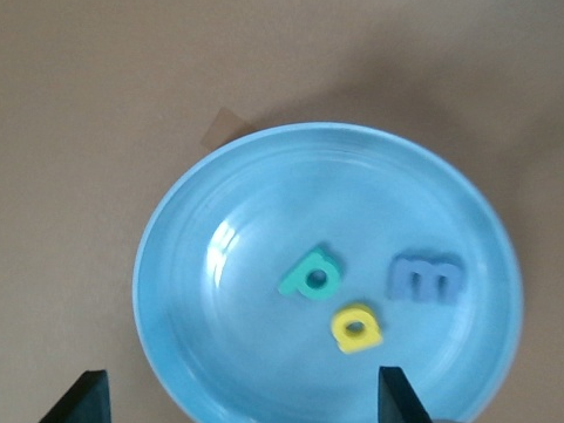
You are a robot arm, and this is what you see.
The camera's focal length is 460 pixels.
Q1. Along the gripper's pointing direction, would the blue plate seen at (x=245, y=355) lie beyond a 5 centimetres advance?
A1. Yes.

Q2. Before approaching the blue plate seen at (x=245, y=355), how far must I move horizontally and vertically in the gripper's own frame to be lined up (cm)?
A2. 0.7 centimetres left; 3.4 centimetres down.

